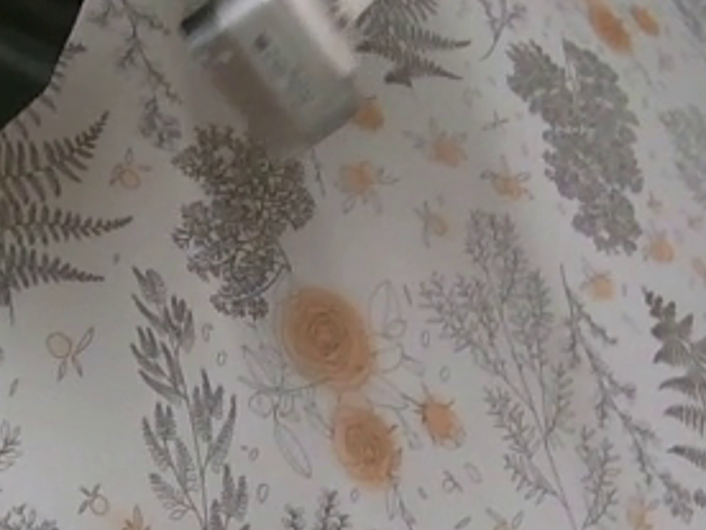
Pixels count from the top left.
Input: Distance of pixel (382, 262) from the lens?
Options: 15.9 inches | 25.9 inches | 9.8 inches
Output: 15.9 inches
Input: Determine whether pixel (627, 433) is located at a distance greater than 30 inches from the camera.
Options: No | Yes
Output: No
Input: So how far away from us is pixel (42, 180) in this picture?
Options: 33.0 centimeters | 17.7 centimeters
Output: 33.0 centimeters
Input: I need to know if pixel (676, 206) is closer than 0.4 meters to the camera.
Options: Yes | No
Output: No
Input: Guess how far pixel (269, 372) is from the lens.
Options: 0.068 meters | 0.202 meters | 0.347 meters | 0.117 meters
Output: 0.347 meters
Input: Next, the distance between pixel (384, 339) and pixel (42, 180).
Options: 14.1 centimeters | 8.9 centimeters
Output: 14.1 centimeters
